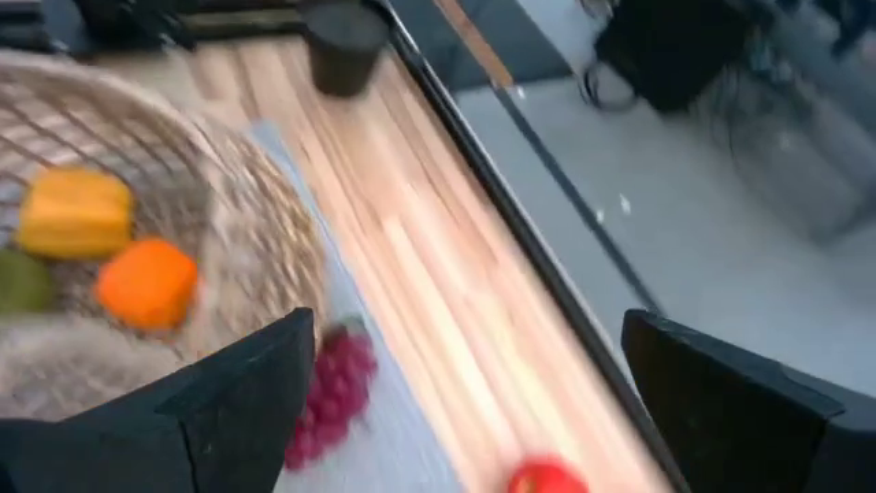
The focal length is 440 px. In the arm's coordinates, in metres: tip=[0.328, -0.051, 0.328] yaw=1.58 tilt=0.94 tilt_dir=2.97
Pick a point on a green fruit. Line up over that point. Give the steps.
Green fruit: at (25, 278)
Where the gripper would land: (353, 467)
Gap right in the picture ≈ -0.270 m
Gap up in the picture ≈ 0.117 m
Picture right, in the arm's axes = (cos(yaw), sin(yaw)) = (cos(1.58), sin(1.58)) = (-0.009, 1.000)
Picture up, in the arm's axes = (-sin(yaw), cos(yaw)) = (-1.000, -0.009)
Move = gap right * picture right + gap up * picture up = -0.270 * (-0.009, 1.000) + 0.117 * (-1.000, -0.009) = (-0.115, -0.271) m
Target = tip + move = (0.328, -0.051) + (-0.115, -0.271) = (0.213, -0.322) m
Distance to move = sqrt((-0.115)^2 + (-0.271)^2) = 0.294 m
Lined up before moving (within 0.02 m)? 0.294 >= 0.02, so no
